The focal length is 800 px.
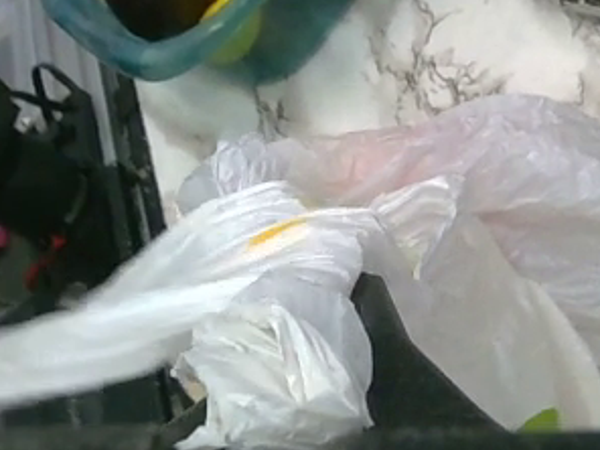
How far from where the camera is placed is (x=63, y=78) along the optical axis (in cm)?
63.6

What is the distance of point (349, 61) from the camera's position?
1.558 feet

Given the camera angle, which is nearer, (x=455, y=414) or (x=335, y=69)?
(x=455, y=414)

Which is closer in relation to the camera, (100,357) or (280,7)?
(100,357)

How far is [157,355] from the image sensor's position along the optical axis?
0.472ft

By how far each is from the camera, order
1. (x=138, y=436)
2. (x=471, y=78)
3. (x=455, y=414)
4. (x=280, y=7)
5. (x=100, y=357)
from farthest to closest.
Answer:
(x=280, y=7) > (x=471, y=78) > (x=100, y=357) > (x=455, y=414) > (x=138, y=436)

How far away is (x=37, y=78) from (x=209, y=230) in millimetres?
508

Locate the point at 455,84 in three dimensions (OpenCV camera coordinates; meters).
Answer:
(0.084, -0.076, 0.421)

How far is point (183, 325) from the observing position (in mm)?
138

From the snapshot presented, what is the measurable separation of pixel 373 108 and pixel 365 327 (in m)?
0.347

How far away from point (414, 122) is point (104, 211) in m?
0.239

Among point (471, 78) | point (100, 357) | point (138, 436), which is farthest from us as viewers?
point (471, 78)

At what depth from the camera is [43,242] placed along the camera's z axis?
22.40 inches

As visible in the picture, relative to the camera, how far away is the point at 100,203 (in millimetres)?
564

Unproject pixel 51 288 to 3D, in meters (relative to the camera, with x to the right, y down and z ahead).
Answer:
(-0.166, 0.042, 0.560)

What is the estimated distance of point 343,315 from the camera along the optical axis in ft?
0.384

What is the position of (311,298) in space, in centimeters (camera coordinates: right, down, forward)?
(0.2, 1.1, 12.2)

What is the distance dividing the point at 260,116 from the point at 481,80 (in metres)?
0.152

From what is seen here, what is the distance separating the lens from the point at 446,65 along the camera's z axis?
1.407 feet

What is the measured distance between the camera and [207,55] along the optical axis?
43.5 cm

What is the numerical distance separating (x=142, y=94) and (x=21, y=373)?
44.7 cm

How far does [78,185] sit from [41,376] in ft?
1.371
